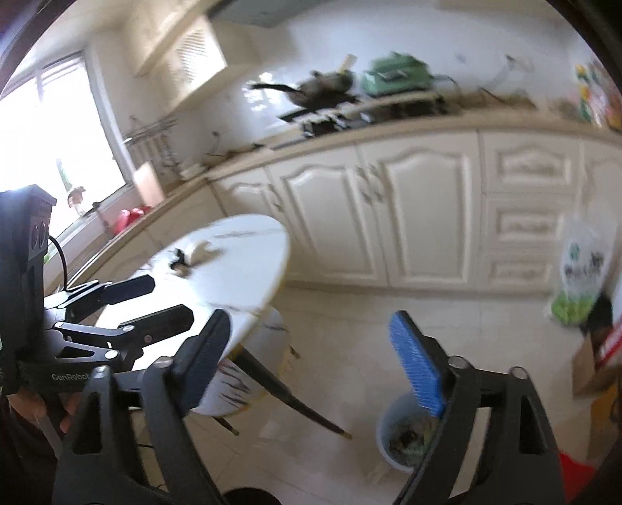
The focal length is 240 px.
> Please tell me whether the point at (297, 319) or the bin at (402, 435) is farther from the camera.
The point at (297, 319)
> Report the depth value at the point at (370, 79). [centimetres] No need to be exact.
Approx. 62 cm
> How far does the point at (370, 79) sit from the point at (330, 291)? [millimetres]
Approx. 994 mm
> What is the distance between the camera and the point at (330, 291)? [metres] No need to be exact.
Approx. 1.24 m
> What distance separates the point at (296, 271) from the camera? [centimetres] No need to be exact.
Approx. 123 cm
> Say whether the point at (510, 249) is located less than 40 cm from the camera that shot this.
Nope
